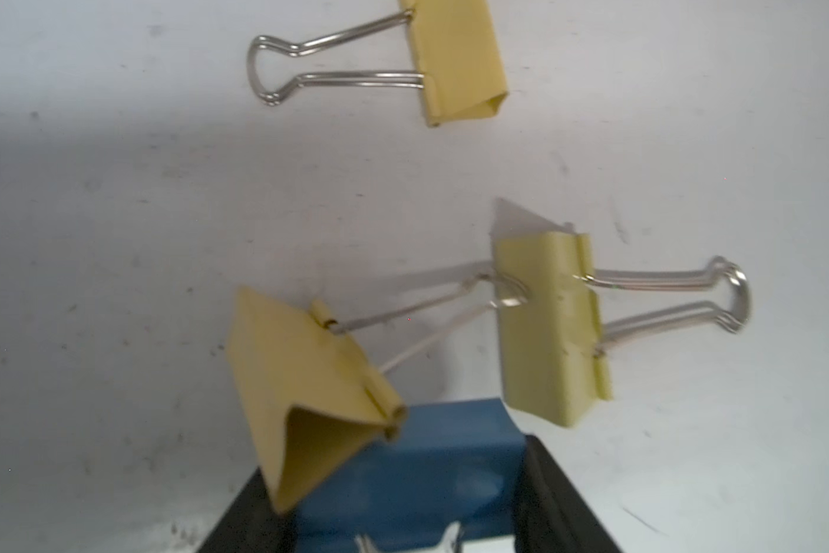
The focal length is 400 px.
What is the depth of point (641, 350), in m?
0.14
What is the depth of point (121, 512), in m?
0.11
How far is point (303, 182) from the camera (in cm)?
12.5
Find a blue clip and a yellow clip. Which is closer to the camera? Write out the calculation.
Blue clip: pixel (425, 480), depth ≈ 7.9 cm
Yellow clip: pixel (460, 78), depth ≈ 12.7 cm
Comparison: 7.9 < 12.7
Closer to the camera: blue clip
